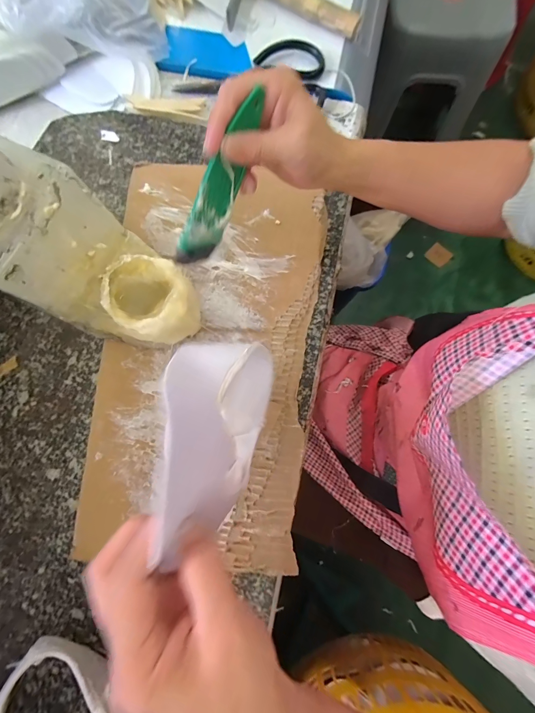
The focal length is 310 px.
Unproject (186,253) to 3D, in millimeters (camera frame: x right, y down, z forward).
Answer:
(-68, -87, 261)

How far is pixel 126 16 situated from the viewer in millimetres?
328

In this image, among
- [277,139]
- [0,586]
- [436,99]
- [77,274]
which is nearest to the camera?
[277,139]

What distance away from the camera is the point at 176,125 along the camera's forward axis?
0.37m

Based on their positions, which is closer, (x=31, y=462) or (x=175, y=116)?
(x=31, y=462)

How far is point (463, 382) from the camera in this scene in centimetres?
20.9

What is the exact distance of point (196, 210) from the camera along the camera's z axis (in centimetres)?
23.9

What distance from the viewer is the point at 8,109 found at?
40.0 centimetres

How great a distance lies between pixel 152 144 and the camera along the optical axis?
36.8cm

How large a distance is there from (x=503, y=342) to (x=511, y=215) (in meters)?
0.14

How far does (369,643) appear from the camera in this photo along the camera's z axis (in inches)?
18.68

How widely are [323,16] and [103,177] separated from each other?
13.77 inches

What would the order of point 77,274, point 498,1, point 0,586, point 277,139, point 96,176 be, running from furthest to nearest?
point 498,1, point 96,176, point 0,586, point 77,274, point 277,139

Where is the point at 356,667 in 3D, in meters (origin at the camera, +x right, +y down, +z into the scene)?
(0.124, 0.436, 0.433)

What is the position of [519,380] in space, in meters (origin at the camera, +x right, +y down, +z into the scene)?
(0.159, 0.015, 0.195)

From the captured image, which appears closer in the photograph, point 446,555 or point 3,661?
point 446,555

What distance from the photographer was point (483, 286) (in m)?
1.14

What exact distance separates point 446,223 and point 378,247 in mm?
376

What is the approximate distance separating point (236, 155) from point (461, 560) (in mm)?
312

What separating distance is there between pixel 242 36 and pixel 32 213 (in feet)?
1.30

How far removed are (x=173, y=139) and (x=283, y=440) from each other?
14.52 inches

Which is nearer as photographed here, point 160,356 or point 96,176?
point 160,356

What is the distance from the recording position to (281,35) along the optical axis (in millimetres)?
404
